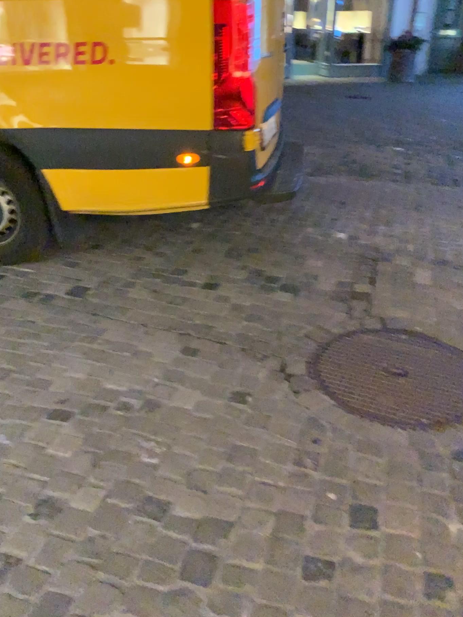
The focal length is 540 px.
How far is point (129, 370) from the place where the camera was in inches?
89.9

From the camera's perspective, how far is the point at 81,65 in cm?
259

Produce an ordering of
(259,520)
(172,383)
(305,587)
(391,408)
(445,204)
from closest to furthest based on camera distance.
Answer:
(305,587) → (259,520) → (391,408) → (172,383) → (445,204)

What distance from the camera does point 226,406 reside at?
207 cm

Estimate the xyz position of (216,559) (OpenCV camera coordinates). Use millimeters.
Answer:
(-41, 673, 1460)

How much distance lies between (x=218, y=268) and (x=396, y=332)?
110 cm

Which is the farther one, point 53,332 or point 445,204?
point 445,204

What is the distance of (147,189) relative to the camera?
285 centimetres

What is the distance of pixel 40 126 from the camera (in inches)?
108

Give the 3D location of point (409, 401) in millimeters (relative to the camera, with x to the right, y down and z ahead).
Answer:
(695, 362, 2111)

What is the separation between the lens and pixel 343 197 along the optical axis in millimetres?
4406

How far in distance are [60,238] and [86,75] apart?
3.44ft

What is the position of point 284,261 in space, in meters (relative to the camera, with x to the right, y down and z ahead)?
(0.32, -0.29, 3.25)

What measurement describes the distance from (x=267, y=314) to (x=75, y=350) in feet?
3.05

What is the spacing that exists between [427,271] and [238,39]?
5.39 ft

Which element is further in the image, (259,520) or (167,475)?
(167,475)

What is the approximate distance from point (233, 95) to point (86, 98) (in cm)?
73

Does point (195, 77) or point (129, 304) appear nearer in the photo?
point (195, 77)

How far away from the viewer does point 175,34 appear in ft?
8.10

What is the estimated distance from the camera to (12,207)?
306 cm

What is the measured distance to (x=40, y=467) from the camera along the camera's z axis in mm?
1752

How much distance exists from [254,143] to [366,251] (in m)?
1.13

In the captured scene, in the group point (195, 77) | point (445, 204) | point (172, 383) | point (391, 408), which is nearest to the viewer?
point (391, 408)
